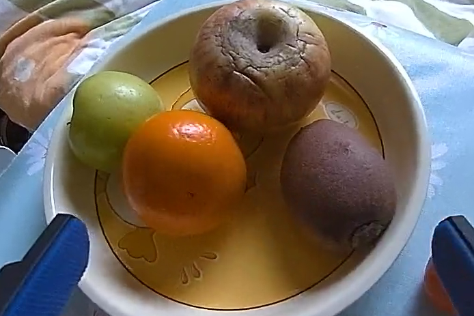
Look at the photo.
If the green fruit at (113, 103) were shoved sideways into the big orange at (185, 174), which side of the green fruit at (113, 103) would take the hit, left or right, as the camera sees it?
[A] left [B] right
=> [B]
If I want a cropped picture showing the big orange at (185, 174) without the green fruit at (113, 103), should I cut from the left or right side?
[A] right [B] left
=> [B]
